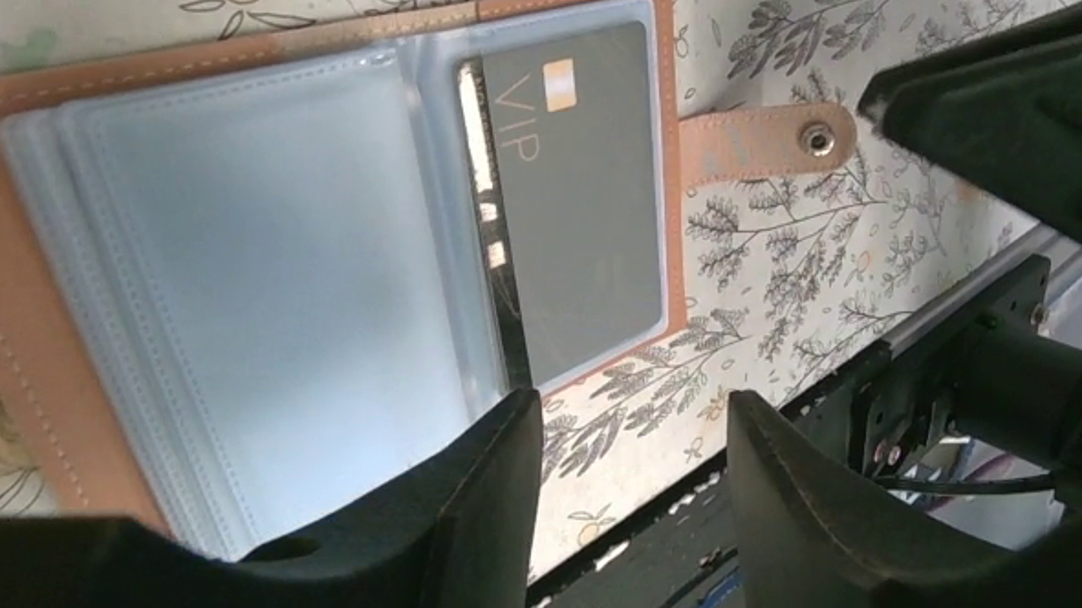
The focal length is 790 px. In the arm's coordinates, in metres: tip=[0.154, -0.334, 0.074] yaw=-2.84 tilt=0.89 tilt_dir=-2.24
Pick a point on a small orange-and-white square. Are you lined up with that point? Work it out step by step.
Small orange-and-white square: at (561, 68)
Spot straight below the gripper: (475, 311)
Gap right in the image ≈ 0.028 m
Gap up in the image ≈ 0.052 m
Image right, in the arm's axes = (cos(yaw), sin(yaw)) = (cos(-2.84), sin(-2.84)) = (-0.955, -0.297)
Image up, in the arm's axes = (-sin(yaw), cos(yaw)) = (0.297, -0.955)
Move = gap right · image right + gap up · image up = 0.028 · (-0.955, -0.297) + 0.052 · (0.297, -0.955) = (-0.011, -0.058) m
New position = tip + move = (0.154, -0.334) + (-0.011, -0.058) = (0.143, -0.392) m
Length of the move = √((-0.011)² + (-0.058)²) = 0.059 m
Lined up (within 0.02 m)? 0.059 ≥ 0.02, so no
